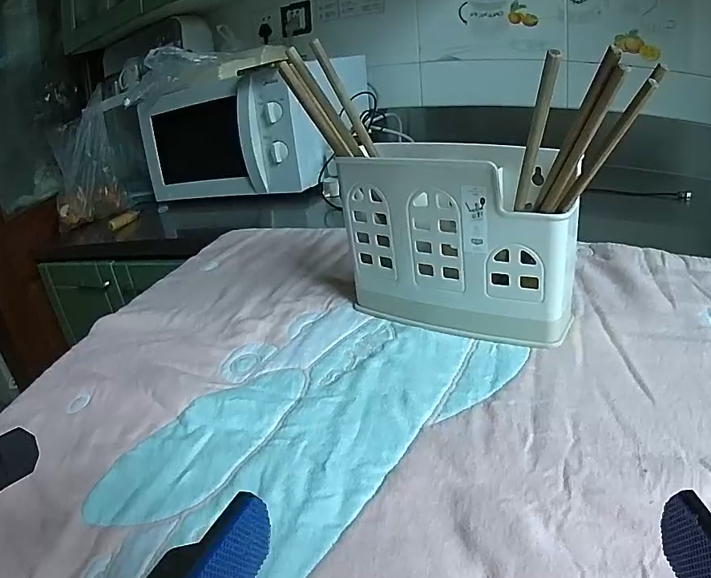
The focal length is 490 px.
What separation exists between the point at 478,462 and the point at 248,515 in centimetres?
19.7

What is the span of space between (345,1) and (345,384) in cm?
102.5

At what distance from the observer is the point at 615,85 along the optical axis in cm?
21.9

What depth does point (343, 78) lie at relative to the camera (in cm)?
94.4

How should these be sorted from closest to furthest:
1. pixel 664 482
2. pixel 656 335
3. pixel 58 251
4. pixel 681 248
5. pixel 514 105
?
1. pixel 664 482
2. pixel 656 335
3. pixel 681 248
4. pixel 514 105
5. pixel 58 251

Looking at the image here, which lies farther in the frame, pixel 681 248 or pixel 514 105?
pixel 514 105

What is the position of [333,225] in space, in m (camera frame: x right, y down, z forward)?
(-0.034, -0.096, 0.745)

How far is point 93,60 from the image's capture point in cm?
121.7

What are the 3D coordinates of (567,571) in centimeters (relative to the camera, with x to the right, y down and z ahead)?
(9.6, 13.3, 18.8)

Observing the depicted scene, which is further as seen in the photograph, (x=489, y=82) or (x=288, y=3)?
(x=288, y=3)

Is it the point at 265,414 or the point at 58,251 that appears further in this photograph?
the point at 58,251

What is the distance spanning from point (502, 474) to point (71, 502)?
0.29 m

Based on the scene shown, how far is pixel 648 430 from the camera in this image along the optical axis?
0.26 m

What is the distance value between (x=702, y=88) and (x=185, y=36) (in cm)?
118.8

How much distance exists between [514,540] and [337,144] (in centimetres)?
32.1

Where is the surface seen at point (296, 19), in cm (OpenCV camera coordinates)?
(-17.8, -67.9, 111.3)

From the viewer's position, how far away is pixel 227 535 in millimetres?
90

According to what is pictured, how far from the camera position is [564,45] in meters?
0.89

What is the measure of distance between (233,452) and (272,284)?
25.2 cm

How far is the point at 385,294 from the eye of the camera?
0.43 m

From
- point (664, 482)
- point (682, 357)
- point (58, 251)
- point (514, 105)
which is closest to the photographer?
point (664, 482)

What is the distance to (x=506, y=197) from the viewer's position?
373mm

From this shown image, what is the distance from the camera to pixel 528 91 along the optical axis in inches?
38.09
